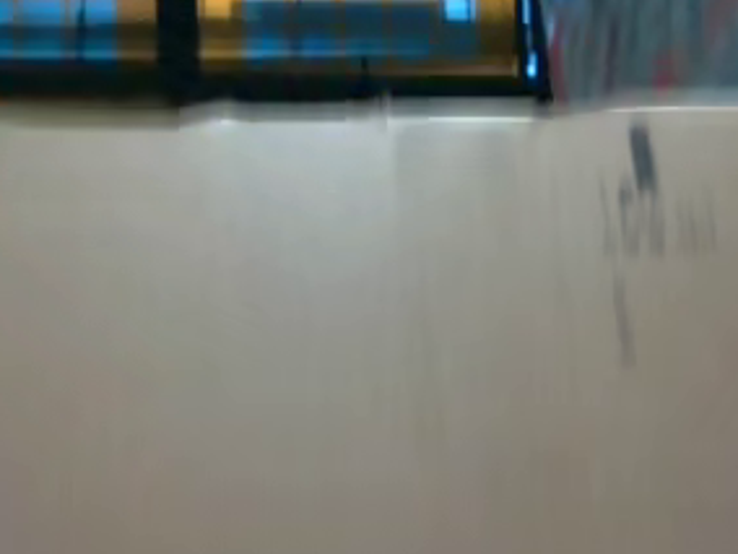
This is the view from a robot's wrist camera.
How long would a straight line from point x=723, y=107 to point x=515, y=19 be, in inches?
Answer: 41.2 inches
Quick one: how much further out is point x=515, y=19 than point x=723, y=107, in inches?
Answer: 38.5 inches
closer one? point x=445, y=547 / point x=728, y=126
Answer: point x=445, y=547
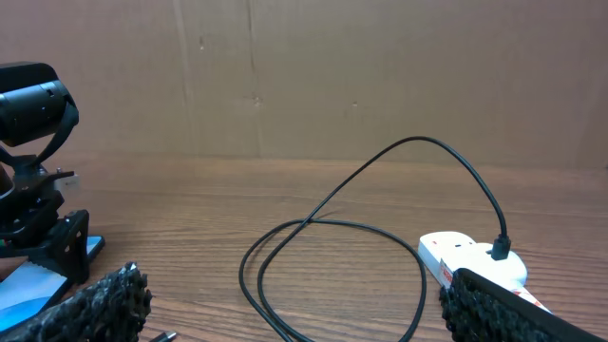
How long would a straight line from point x=44, y=28 to point x=451, y=177 be, in inches?
Answer: 33.2 inches
Quick one: how much further out is point x=591, y=30 than point x=17, y=117, in inches?
Answer: 8.5 inches
closer one? point x=508, y=202 / point x=44, y=28
Answer: point x=508, y=202
